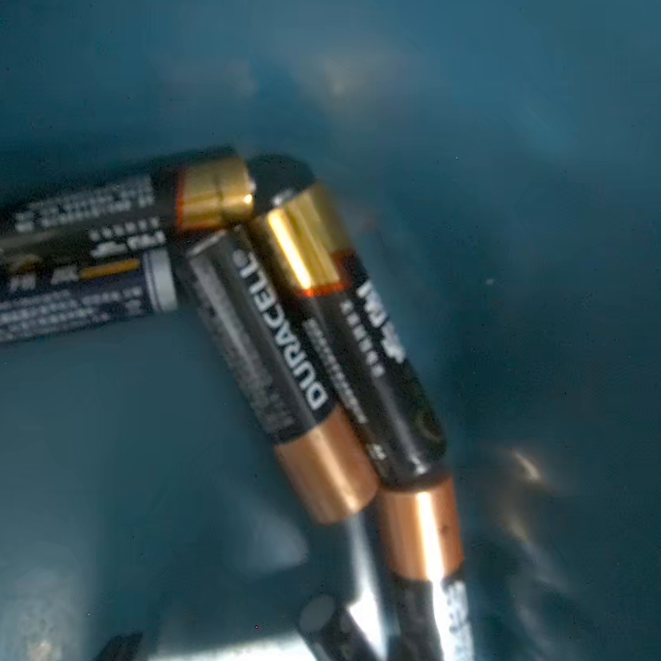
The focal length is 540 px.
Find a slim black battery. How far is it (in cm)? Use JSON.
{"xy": [222, 273], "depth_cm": 8.6}
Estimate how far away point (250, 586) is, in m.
0.10
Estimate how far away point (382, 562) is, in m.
0.11
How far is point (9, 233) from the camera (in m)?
0.08
